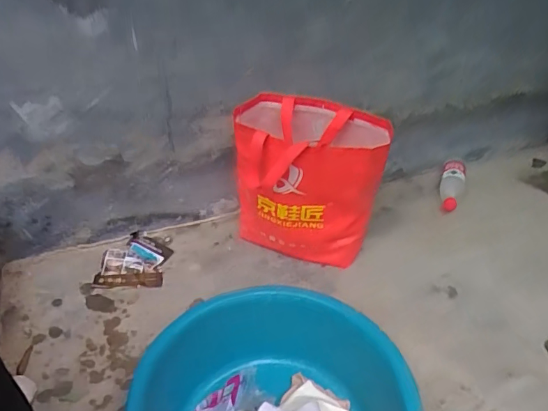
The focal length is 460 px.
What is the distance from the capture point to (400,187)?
1262mm

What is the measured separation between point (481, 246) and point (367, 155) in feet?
1.455

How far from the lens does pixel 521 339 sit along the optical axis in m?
0.845

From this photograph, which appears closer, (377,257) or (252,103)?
(252,103)

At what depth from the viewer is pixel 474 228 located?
1113 millimetres

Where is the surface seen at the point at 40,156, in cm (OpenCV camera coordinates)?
(-44.5, -9.4, 87.0)

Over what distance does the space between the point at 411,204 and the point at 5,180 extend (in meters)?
0.930

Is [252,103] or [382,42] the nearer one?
[252,103]

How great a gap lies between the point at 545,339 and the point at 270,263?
547 millimetres

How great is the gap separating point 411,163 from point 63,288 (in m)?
0.940

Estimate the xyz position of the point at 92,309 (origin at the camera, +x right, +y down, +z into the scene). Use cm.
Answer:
(-35.3, 20.3, 88.8)

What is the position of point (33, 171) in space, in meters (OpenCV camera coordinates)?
(-0.463, -0.066, 0.880)

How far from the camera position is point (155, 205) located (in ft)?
3.347

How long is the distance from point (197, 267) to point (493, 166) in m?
0.934

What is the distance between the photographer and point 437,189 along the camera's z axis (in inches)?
50.54

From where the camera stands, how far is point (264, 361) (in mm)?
772

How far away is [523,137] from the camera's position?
1.422 meters

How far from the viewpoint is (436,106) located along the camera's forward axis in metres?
1.233

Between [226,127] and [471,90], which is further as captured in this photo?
[471,90]

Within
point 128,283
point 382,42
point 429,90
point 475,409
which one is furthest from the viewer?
point 429,90

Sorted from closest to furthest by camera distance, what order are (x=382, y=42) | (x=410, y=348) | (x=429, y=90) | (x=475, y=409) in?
(x=475, y=409)
(x=410, y=348)
(x=382, y=42)
(x=429, y=90)

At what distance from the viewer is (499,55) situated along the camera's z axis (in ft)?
3.896

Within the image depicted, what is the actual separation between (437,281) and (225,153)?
54.3cm
